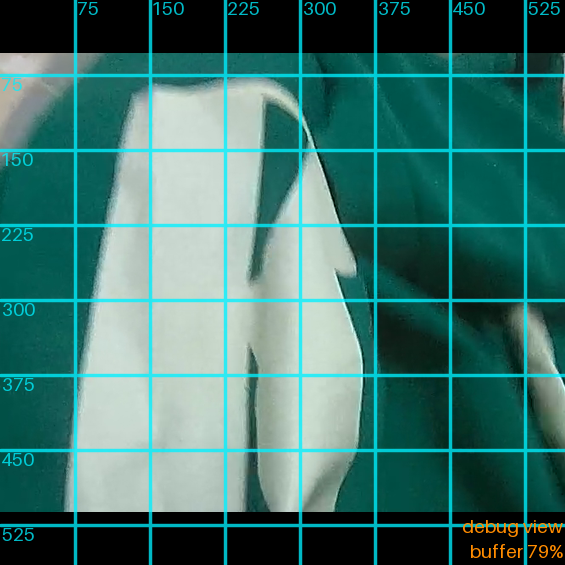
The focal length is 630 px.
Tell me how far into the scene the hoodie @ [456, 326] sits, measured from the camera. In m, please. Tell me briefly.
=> The hoodie @ [456, 326] sits about 0.244 m away.
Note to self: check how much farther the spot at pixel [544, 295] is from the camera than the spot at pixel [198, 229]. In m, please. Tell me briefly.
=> Roughly 0.074 m.
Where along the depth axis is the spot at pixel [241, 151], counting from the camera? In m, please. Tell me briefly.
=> 0.243 m from the camera.
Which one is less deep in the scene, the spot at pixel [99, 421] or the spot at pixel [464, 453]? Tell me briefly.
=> The spot at pixel [99, 421] is closer to the camera.
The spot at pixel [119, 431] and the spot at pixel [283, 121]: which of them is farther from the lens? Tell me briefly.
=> The spot at pixel [283, 121] sits farther back.
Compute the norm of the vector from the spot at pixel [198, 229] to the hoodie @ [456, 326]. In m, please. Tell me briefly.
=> About 0.107 m apart.
